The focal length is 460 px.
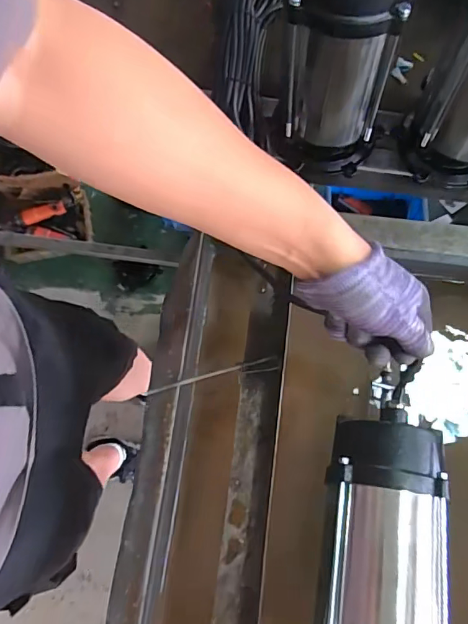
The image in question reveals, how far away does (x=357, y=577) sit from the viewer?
42.1cm

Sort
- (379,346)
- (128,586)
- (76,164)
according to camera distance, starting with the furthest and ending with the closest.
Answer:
1. (128,586)
2. (379,346)
3. (76,164)

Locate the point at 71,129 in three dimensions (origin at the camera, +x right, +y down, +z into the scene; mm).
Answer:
(-96, -111, 288)

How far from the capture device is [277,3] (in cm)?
63.5

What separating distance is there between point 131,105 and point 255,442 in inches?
15.00

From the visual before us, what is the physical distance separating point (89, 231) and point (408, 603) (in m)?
1.35

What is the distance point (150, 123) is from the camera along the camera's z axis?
0.938 feet

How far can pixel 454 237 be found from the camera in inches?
22.30

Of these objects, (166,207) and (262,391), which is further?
(262,391)

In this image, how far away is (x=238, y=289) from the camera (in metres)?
0.79

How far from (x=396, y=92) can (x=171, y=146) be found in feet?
1.60

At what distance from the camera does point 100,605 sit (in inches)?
49.97

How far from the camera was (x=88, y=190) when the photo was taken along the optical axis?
1523 mm

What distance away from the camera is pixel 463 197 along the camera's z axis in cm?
62.7

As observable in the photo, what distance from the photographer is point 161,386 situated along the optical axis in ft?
1.81

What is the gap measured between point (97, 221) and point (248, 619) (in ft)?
4.23

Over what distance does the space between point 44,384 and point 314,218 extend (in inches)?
15.52

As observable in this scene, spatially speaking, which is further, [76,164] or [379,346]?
[379,346]

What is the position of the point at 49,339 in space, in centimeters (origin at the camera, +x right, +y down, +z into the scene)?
(-21.7, 3.1, 58.7)

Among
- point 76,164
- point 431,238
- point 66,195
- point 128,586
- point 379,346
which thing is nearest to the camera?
point 76,164

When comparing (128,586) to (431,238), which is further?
(431,238)

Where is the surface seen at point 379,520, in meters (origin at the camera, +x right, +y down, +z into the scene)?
(0.137, 0.194, 0.428)

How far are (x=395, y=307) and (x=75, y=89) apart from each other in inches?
10.04
